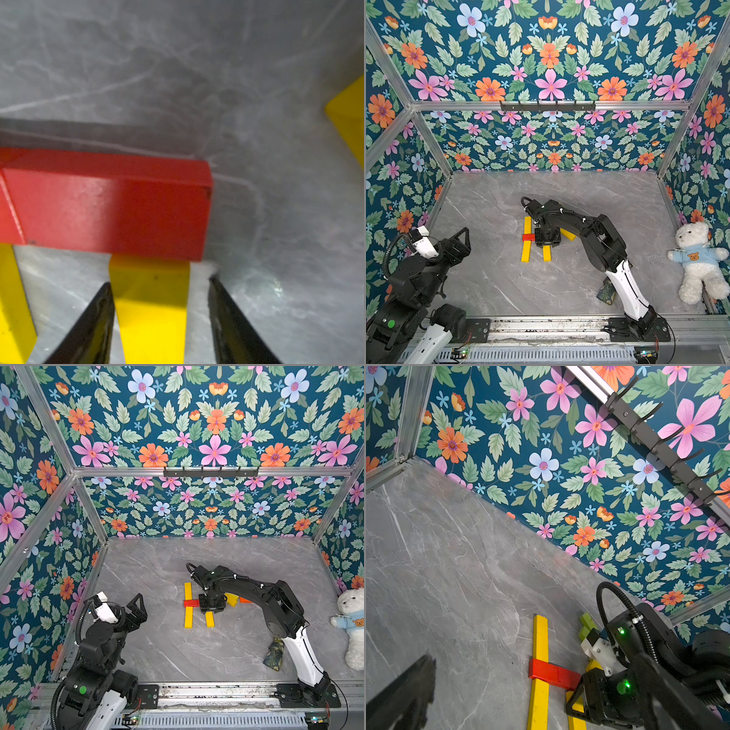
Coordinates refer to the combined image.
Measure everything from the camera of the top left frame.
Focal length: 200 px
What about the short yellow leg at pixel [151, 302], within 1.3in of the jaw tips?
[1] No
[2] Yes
2
